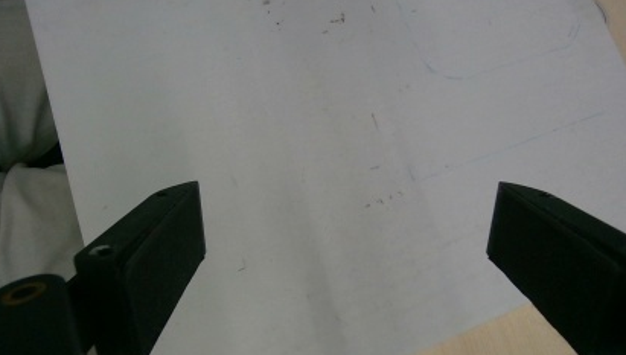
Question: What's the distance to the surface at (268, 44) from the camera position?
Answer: 28.1 cm

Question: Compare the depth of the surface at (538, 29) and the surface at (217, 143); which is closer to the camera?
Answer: The surface at (217, 143)

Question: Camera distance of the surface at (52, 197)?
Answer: 35.2 cm

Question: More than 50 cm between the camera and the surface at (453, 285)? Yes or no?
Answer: No

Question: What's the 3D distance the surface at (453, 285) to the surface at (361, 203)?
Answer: 9.6 cm

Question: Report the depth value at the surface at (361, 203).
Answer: 26.3 cm

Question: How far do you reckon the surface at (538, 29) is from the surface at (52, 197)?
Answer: 52.3 cm

